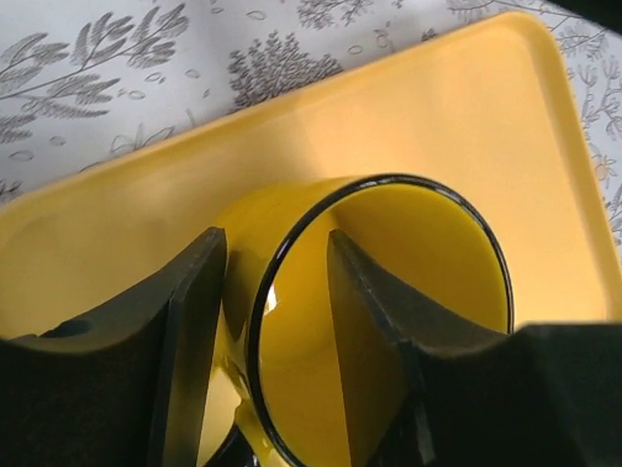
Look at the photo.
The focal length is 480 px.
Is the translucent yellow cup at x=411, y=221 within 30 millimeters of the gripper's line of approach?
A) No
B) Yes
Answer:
A
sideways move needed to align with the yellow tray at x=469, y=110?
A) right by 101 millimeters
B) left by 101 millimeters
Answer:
A
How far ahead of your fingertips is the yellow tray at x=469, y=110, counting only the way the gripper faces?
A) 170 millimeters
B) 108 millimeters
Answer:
B
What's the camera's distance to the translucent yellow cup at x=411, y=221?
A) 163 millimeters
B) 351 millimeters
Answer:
A
